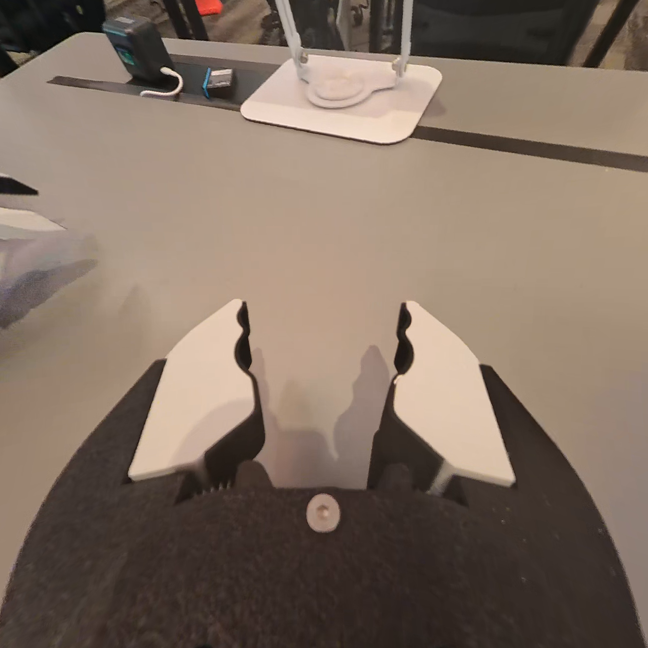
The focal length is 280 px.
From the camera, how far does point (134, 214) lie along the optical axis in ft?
0.967

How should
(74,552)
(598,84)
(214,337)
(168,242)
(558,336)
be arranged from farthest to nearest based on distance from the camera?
1. (598,84)
2. (168,242)
3. (558,336)
4. (214,337)
5. (74,552)

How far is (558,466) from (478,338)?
149mm

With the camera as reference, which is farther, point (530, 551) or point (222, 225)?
point (222, 225)

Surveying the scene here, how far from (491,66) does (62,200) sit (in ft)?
1.790

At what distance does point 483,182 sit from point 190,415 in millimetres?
310

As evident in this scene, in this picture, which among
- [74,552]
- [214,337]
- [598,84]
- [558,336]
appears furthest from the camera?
[598,84]

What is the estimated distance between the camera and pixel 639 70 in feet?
4.987

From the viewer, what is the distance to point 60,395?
212 mm

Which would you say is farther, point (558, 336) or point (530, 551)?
point (558, 336)

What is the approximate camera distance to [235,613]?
0.039 metres

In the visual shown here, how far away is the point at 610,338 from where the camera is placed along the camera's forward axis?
0.613ft

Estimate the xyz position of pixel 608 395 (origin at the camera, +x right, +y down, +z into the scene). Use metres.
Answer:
(0.177, 0.044, 0.172)

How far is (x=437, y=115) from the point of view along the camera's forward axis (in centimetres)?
31.5

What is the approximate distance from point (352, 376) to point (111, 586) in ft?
0.532

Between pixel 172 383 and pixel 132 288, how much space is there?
0.221 metres

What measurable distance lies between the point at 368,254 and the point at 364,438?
0.485ft

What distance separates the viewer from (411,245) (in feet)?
0.785

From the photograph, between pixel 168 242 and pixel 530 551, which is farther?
pixel 168 242

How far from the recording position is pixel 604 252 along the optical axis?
216mm

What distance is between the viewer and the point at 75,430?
0.199 m

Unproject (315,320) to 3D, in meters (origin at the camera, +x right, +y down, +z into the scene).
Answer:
(-0.007, -0.003, 0.217)

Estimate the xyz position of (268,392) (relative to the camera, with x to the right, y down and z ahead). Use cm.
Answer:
(-3.9, 4.8, 19.7)
